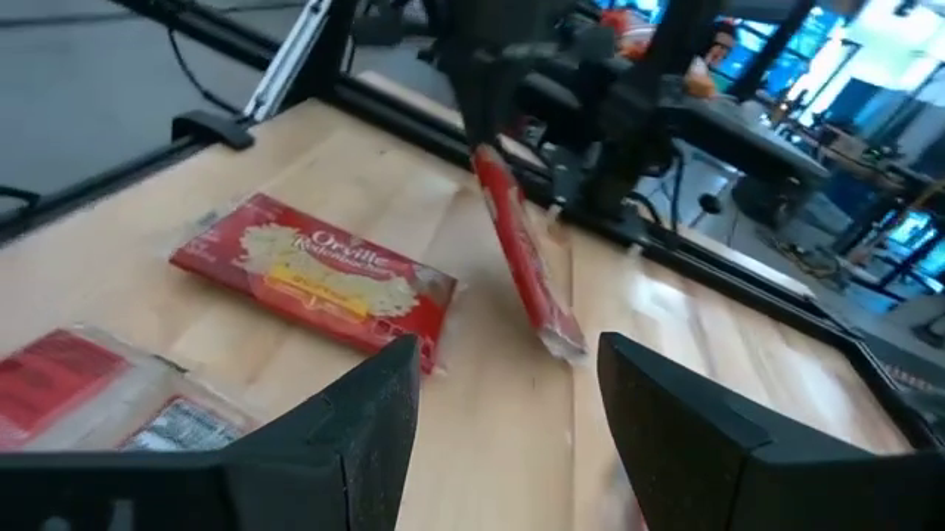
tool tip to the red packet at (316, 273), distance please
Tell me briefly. Distance from the claw tips to the red packet at (316, 273) is estimated at 217 mm.
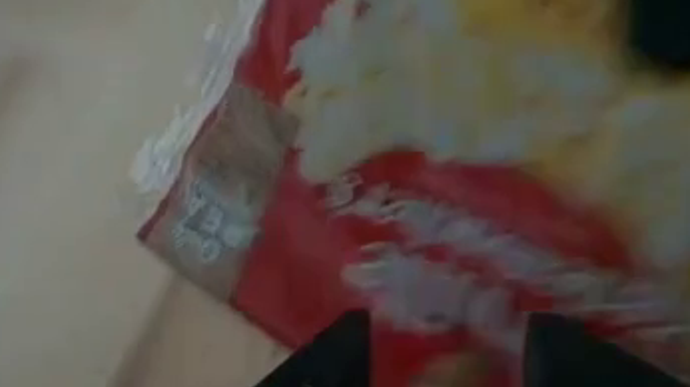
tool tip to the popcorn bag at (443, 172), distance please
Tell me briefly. Distance from the claw tips to the popcorn bag at (443, 172) is estimated at 36 mm.
